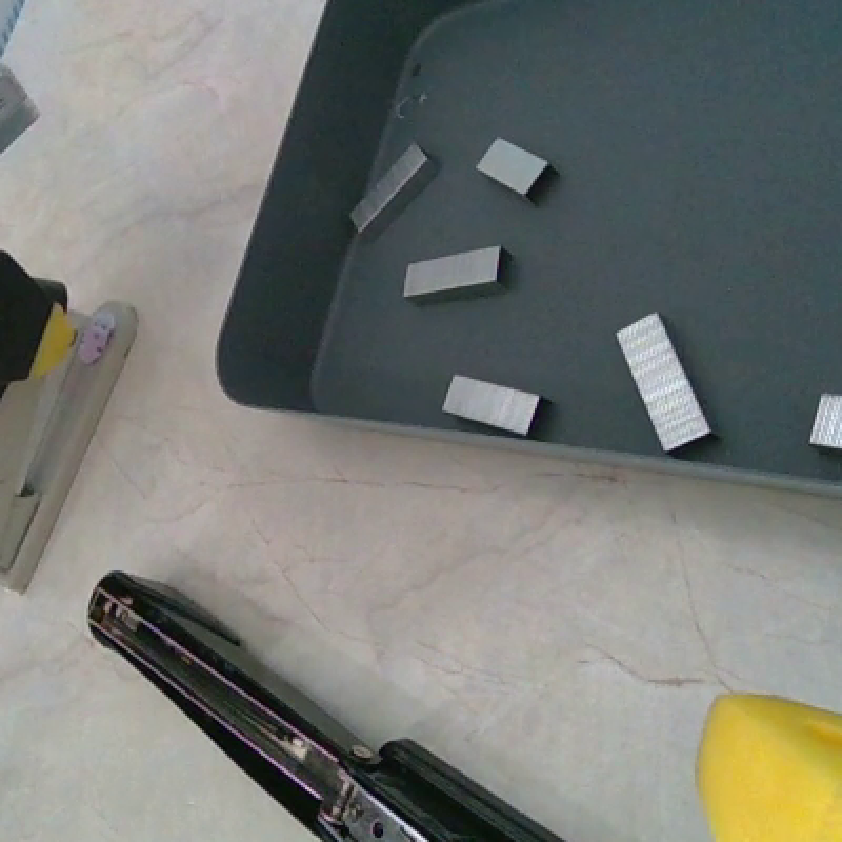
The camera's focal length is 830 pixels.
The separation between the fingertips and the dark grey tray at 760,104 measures 8.4 inches.
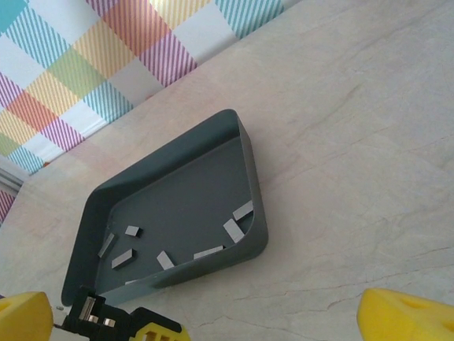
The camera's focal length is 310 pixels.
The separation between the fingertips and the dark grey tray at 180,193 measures 12.2 inches.
